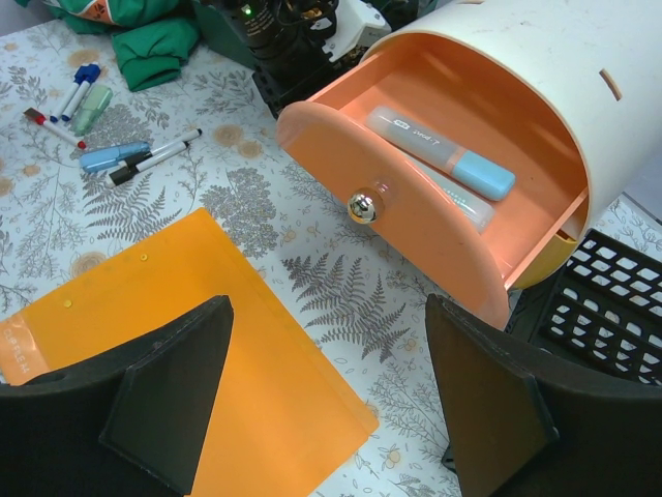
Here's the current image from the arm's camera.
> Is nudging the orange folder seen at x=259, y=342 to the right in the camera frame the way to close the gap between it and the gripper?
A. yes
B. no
A
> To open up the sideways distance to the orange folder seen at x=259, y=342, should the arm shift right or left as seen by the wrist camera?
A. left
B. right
B
